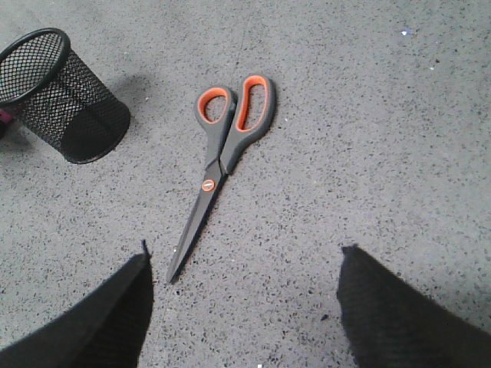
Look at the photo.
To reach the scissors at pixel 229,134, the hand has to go left.
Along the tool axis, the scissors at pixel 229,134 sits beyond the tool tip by 21.7 centimeters.
